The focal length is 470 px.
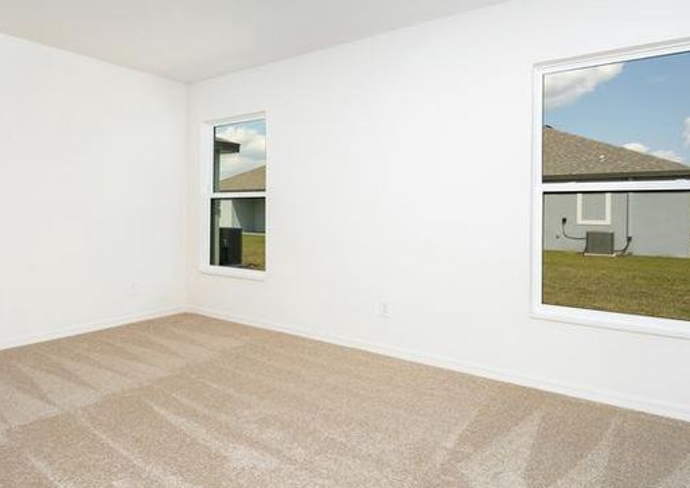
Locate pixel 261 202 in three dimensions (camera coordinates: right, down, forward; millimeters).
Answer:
(-888, -442, 4768)

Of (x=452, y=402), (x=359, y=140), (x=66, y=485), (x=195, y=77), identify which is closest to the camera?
(x=66, y=485)

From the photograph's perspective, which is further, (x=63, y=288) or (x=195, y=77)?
(x=195, y=77)

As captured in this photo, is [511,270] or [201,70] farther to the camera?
[201,70]

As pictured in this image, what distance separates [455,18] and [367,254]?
192cm

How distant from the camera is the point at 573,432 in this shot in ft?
8.88

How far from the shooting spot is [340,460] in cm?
227

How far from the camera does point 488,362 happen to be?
350 centimetres

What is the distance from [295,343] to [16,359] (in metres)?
2.19

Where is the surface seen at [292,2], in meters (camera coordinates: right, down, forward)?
(-0.38, -1.68, 3.13)

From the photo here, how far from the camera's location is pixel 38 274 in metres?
3.85

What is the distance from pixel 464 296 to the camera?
3.56m

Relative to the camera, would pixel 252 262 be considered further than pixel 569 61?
Yes

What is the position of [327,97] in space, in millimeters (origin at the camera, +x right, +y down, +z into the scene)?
(-181, -1315, 4124)

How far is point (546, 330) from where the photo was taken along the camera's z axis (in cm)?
328

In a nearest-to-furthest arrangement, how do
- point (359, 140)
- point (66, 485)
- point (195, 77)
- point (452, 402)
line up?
point (66, 485) < point (452, 402) < point (359, 140) < point (195, 77)

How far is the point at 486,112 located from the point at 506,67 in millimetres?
315

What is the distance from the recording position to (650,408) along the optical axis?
3.01 m

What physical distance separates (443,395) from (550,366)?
2.42 feet

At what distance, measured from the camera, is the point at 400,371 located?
3.54m

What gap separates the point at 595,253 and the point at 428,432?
1767mm

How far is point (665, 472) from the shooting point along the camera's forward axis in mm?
2361

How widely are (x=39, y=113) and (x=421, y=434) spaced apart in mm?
3883
